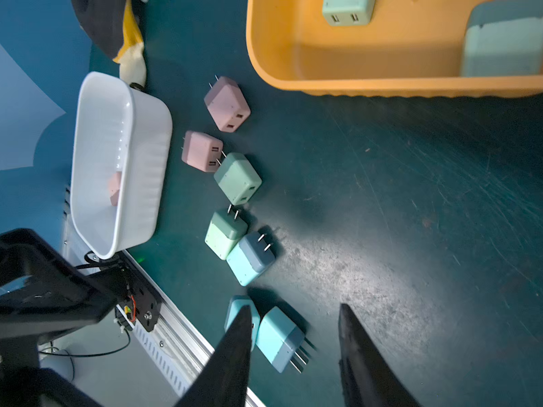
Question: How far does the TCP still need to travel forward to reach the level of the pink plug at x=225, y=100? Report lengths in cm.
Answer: 21.6 cm

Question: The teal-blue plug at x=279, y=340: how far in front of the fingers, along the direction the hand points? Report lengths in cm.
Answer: 9.1 cm

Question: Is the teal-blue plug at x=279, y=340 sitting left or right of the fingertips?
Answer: left

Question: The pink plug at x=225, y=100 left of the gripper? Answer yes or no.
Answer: yes

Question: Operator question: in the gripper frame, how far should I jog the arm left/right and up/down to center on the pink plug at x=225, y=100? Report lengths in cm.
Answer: left by 8.0 cm / up by 5.9 cm

